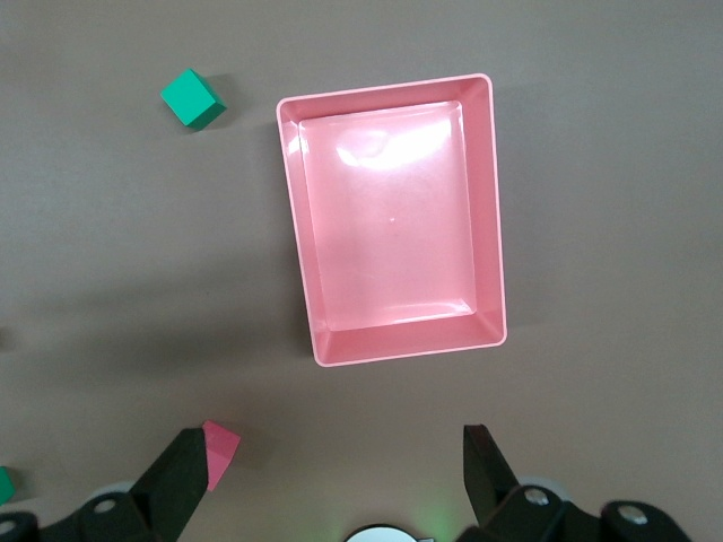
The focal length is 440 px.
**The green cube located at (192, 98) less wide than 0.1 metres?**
Yes

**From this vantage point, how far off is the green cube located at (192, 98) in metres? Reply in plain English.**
I'd say 0.525 metres.

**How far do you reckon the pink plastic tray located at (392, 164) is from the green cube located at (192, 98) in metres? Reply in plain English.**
Looks like 0.263 metres.

